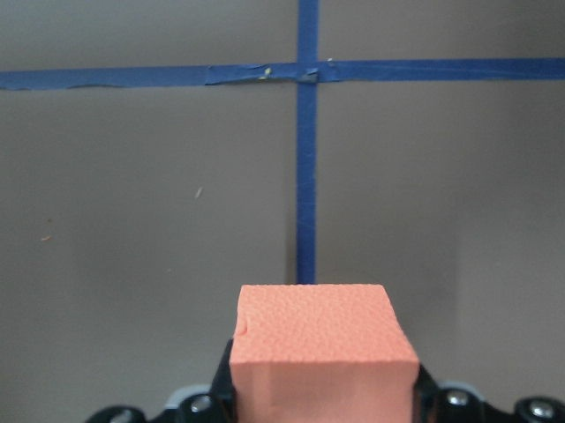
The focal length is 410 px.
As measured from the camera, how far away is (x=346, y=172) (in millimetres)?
202

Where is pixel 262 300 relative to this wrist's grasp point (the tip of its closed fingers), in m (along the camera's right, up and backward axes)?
(-0.020, 0.023, 0.001)

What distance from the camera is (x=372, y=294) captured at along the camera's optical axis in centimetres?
16.6

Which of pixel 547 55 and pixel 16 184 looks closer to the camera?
pixel 547 55

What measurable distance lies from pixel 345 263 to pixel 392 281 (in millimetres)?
25

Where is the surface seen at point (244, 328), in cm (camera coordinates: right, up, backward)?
(-1.3, -3.9, -14.0)

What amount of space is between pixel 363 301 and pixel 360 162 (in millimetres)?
72

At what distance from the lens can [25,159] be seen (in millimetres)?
216

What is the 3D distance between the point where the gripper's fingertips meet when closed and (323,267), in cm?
5.7

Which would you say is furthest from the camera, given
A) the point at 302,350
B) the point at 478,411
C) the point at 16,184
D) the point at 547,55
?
the point at 16,184

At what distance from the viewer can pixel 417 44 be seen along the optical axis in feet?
0.632

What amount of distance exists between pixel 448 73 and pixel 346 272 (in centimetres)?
10.7

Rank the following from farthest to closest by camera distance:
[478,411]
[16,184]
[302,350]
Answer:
[16,184]
[302,350]
[478,411]

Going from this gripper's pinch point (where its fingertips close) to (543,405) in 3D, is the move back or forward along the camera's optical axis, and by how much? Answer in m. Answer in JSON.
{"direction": "back", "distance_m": 0.057}

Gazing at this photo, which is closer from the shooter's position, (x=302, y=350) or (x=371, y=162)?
(x=302, y=350)

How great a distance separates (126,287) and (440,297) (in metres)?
0.162

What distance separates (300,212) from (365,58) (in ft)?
0.264

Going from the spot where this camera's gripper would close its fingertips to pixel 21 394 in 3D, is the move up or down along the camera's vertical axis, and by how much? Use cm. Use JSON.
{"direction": "down", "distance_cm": 4.5}

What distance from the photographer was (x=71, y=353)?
0.225 meters

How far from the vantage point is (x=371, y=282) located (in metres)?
0.207

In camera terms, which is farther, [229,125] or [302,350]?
[229,125]

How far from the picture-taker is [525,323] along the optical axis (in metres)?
0.202

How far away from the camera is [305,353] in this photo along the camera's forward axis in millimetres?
126

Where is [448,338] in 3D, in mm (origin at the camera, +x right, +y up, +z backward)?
(83, -64, -206)

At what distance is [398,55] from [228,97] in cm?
8.4

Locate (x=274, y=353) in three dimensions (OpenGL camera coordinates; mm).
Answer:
(-3, -43, -126)

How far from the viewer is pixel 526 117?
192mm
